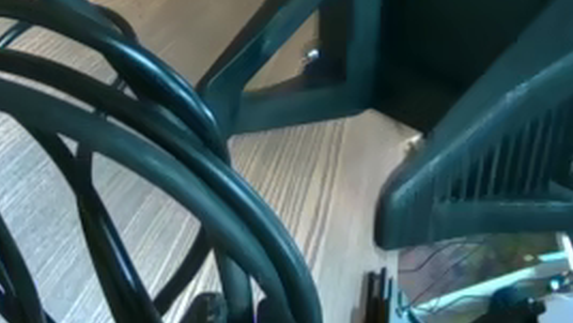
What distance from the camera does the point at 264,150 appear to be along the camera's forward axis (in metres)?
0.608

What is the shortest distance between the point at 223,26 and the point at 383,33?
0.437m

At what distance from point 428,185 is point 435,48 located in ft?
0.251

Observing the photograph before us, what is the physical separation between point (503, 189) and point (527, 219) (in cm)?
1.3

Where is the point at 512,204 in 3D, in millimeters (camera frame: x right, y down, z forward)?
(51, 9, 164)

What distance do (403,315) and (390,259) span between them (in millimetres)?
120

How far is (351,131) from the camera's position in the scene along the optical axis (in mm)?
832

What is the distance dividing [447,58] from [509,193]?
56mm

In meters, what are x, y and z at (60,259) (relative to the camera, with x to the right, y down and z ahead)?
(-0.116, 0.050, 0.355)

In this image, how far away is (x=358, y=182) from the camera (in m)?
0.784

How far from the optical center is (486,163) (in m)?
0.154

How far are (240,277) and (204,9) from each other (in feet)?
1.798

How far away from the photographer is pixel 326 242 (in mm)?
649

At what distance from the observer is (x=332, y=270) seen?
0.641 metres

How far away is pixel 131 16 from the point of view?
0.501m

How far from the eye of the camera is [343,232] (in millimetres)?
693

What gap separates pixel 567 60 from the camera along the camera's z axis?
14.7cm

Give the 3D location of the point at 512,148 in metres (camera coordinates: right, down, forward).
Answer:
(0.050, -0.003, 0.157)
